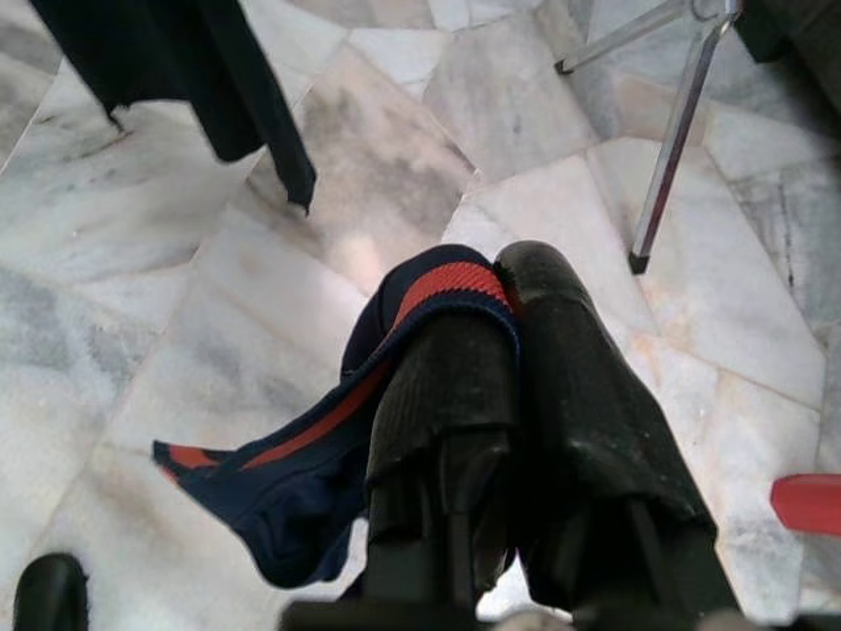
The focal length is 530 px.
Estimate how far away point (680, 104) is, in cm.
69.0
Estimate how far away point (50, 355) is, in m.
0.684
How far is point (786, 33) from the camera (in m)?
0.944
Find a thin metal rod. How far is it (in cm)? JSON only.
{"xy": [704, 42], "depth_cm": 62.2}
